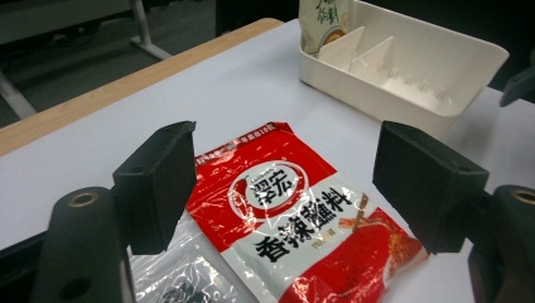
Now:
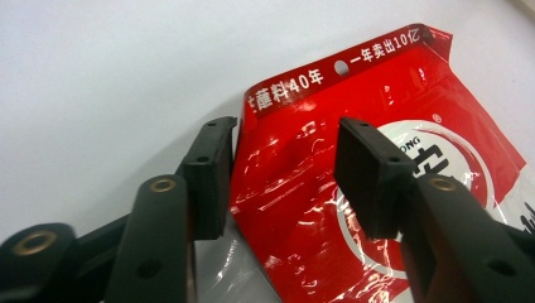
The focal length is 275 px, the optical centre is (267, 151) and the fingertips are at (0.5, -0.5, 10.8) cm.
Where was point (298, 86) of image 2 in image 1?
[208, 157]
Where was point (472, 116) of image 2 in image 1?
[303, 154]
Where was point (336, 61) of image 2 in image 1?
[228, 145]
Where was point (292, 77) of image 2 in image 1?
[206, 154]
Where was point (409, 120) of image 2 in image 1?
[269, 161]
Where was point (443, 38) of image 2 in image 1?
[283, 125]
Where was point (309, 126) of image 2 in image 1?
[216, 170]
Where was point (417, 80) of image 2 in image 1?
[273, 144]
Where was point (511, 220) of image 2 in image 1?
[316, 194]
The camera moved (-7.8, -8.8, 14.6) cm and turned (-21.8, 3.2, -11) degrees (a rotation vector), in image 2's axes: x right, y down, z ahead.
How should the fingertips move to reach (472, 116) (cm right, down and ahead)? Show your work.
In image 1: (303, 154)
Lens distortion: small
Without the rotation = (303, 154) rotated by (21.8, -3.2, 11) degrees = (298, 51)
Shift in x = 298 − 472 = -174 px
Pixels from centre = 298 − 267 = 31 px
Depth = (focal length × move right − pixels from centre × move ahead) ÷ shift = (275 × (-7.8) − 31 × 14.6) ÷ (-174) = (-2145 − 452.6) ÷ (-174) = -2597.6 ÷ (-174) = 14.9 cm
Right of the camera = (x − centre x) × depth ÷ focal length = (472 − 267) × 14.9 ÷ 275 = 11.1 cm
Down from the camera = (y − centre y) × depth ÷ focal length = (116 − 151) × 14.9 ÷ 275 = -1.9 cm
Offset = (right, down, depth) − fingertips = (11.1, -1.9, 14.9) − (0.5, -0.5, 10.8) = (10.6, -1.4, 4.1) cm
Between the fingers? no
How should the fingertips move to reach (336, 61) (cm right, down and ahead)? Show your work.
In image 1: (228, 145)
Lens distortion: small
Without the rotation = (228, 145) rotated by (21.8, -3.2, 11) degrees = (221, 24)
Shift in x = 221 − 336 = -115 px
Pixels from centre = 221 − 267 = -46 px
Depth = (focal length × move right − pixels from centre × move ahead) ÷ shift = (275 × (-7.8) − (-46) × 14.6) ÷ (-115) = (-2145 − (-671.6)) ÷ (-115) = -1473.4 ÷ (-115) = 12.8 cm
Right of the camera = (x − centre x) × depth ÷ focal length = (336 − 267) × 12.8 ÷ 275 = 3.2 cm
Down from the camera = (y − centre y) × depth ÷ focal length = (61 − 151) × 12.8 ÷ 275 = -4.2 cm
Offset = (right, down, depth) − fingertips = (3.2, -4.2, 12.8) − (0.5, -0.5, 10.8) = (2.7, -3.7, 2.0) cm
Between the fingers? no
